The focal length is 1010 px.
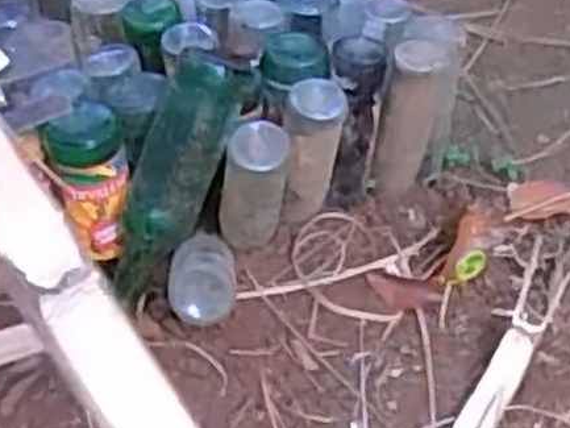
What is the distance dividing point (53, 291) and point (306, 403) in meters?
0.670

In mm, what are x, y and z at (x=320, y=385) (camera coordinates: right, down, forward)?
(33, 161, 950)

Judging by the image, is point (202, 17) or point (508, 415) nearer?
point (508, 415)

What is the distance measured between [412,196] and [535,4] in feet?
1.595

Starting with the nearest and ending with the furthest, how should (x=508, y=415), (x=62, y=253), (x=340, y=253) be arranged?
(x=62, y=253) → (x=508, y=415) → (x=340, y=253)

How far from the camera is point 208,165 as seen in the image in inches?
36.57

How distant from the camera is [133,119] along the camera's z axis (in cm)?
95.4

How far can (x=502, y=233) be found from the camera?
1.109 metres

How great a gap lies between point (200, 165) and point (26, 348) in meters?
0.245

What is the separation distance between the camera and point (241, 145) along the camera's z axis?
36.22 inches

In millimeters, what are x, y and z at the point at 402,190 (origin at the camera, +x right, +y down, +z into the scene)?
(131, -27, 1126)

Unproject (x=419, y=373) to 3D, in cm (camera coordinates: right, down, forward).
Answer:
(13.0, 15.4, 97.4)

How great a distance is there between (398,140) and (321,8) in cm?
17.7

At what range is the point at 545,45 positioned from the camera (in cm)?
141.2

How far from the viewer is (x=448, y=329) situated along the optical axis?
1009 mm

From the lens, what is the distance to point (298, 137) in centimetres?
97.6

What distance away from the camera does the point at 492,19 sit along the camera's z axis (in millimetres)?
1429

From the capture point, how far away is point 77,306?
0.297 meters

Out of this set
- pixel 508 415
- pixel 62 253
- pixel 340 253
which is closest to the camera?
pixel 62 253

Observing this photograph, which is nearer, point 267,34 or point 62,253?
point 62,253

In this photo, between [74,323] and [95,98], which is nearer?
[74,323]

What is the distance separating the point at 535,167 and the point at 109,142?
532 millimetres

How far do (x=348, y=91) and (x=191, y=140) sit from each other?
0.188 m
